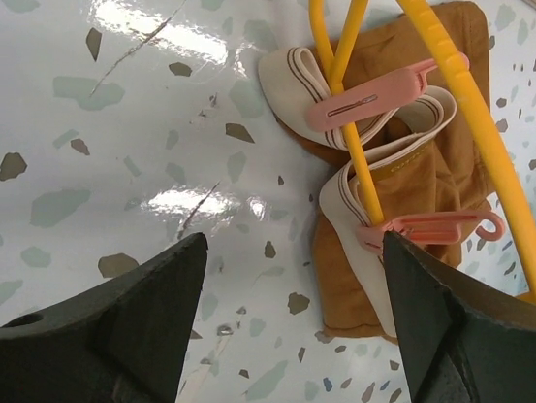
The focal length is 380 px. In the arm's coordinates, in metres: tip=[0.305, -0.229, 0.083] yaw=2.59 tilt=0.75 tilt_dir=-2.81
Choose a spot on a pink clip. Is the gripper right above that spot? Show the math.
Pink clip: at (440, 226)
Where the gripper would land: (232, 188)
Gap right in the image ≈ 0.074 m
Gap up in the image ≈ -0.008 m
Image right, in the arm's axes = (cos(yaw), sin(yaw)) = (cos(2.59), sin(2.59)) = (-0.852, 0.524)
Image up, in the arm's axes = (-sin(yaw), cos(yaw)) = (-0.524, -0.852)
Move = gap right × image right + gap up × image up = 0.074 × (-0.852, 0.524) + (-0.008) × (-0.524, -0.852) = (-0.059, 0.046) m
Target = tip + move = (0.305, -0.229) + (-0.059, 0.046) = (0.246, -0.183) m
Length of the move = √((-0.059)² + 0.046²) = 0.075 m
Lined up (within 0.02 m)? 0.075 ≥ 0.02, so no
